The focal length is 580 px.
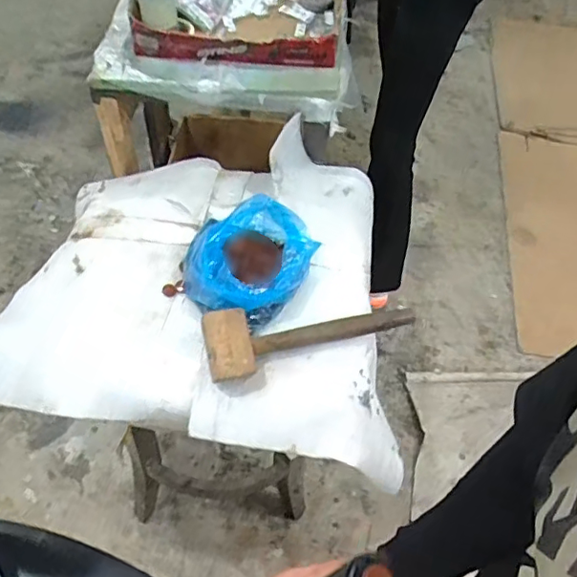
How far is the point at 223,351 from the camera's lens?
2.396ft

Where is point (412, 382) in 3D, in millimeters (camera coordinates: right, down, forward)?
(334, 254, 1561)

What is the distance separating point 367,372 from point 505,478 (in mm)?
345

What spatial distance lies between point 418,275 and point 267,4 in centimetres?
96.1

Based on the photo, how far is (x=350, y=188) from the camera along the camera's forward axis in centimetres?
100.7

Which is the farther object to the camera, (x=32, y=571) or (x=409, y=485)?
(x=409, y=485)

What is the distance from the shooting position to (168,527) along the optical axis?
128.6 centimetres

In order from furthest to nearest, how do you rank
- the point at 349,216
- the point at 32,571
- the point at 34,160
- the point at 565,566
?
the point at 34,160 > the point at 349,216 > the point at 32,571 > the point at 565,566

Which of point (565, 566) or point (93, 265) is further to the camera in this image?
point (93, 265)

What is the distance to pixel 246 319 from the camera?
0.77 metres

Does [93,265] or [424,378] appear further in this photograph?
[424,378]

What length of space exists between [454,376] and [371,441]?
0.87 metres

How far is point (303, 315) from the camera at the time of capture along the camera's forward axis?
84.4 cm

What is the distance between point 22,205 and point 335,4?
4.257 feet

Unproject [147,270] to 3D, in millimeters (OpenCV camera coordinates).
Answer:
(-211, -26, 866)

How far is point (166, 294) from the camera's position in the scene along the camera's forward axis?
828 millimetres

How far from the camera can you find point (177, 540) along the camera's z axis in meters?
1.28

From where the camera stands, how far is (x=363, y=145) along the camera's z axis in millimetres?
2145

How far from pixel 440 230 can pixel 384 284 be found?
359mm

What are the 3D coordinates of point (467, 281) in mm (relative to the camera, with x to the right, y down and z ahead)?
(551, -22, 1778)

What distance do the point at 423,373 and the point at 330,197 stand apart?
0.77 m

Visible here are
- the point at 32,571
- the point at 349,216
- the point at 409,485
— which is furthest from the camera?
the point at 409,485

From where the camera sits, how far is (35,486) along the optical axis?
134.0 centimetres
